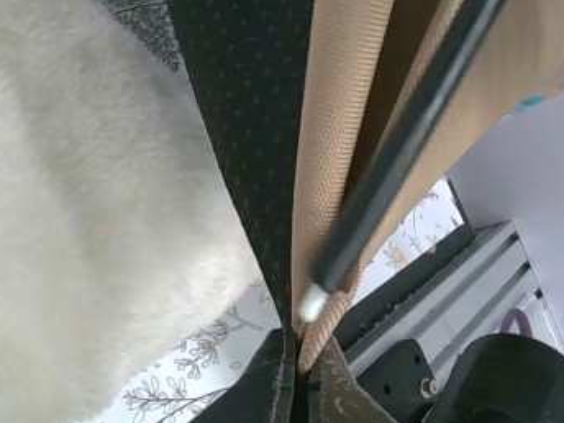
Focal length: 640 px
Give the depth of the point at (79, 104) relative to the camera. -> 20.7 centimetres
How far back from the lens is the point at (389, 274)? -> 45.0 centimetres
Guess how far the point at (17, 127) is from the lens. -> 18.8 centimetres
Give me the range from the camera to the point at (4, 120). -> 18.6 centimetres
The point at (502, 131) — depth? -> 57.1 centimetres
